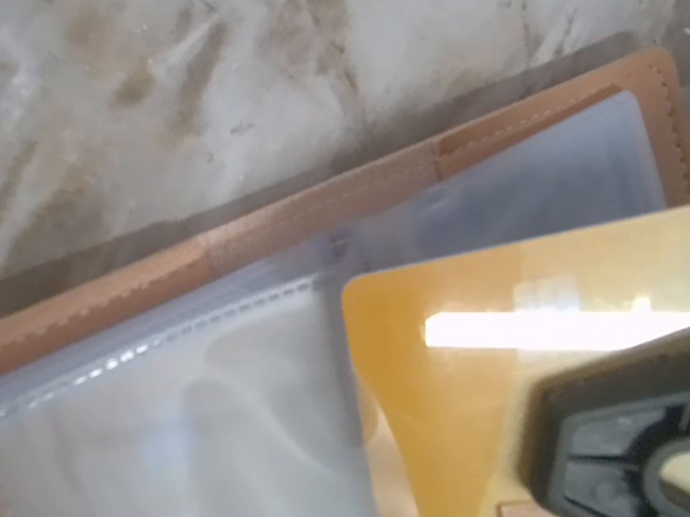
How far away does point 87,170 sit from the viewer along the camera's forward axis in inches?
3.79

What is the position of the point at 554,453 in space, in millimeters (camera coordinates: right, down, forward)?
(27, 25, 101)

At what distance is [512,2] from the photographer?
13.8 centimetres

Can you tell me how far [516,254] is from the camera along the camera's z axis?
10.1cm

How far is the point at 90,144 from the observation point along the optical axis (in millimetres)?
97

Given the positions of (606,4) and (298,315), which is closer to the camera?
(298,315)

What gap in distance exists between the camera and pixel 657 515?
0.104 metres

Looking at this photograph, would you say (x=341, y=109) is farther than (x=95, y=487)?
Yes

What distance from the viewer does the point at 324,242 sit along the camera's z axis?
0.363 feet

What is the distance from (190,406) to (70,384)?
17 millimetres

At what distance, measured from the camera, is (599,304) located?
10.4 cm

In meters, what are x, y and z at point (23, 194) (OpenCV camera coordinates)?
(-0.044, -0.008, 0.092)

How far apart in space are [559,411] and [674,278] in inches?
0.91

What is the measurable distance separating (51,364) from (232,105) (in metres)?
0.045

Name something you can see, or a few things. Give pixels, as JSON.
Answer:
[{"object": "puckered clear sleeve", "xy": [206, 495]}]

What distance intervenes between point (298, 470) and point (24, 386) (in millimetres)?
40

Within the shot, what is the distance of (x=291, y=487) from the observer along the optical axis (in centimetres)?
10.3

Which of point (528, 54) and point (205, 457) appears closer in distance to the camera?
point (205, 457)
